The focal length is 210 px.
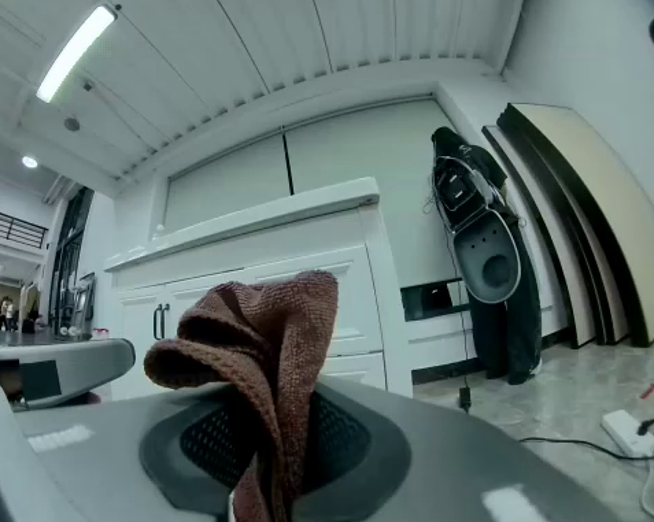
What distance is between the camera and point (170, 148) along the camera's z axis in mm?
2107

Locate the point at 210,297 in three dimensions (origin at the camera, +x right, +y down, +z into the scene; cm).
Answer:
(-6.3, 2.0, 9.9)

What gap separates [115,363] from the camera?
88mm

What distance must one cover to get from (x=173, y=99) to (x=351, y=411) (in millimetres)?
2973

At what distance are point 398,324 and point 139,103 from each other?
123.83 inches

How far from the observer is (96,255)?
192.0 cm

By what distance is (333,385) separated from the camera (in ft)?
0.29

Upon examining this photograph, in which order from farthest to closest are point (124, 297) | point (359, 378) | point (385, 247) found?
1. point (124, 297)
2. point (385, 247)
3. point (359, 378)

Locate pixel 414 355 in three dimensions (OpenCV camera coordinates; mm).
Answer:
(618, 633, 1325)

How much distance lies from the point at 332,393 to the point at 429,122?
252.6 centimetres

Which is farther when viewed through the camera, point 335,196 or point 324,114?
point 324,114

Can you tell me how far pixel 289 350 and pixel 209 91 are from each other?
2.79m

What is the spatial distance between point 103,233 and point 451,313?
4500 millimetres

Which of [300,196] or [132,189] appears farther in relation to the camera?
[132,189]

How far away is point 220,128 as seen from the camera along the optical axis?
6.452 feet

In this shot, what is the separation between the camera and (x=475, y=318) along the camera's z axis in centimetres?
127.3

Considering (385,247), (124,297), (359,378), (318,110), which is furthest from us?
(318,110)

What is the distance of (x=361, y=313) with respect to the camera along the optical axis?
42.5cm

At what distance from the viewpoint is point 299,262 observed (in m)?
0.46

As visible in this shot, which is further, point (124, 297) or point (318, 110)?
point (318, 110)

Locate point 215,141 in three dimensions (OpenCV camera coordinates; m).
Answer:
(-1.278, -1.476, 2.082)

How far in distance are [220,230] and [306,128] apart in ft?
6.93

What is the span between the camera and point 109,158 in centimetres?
185.6
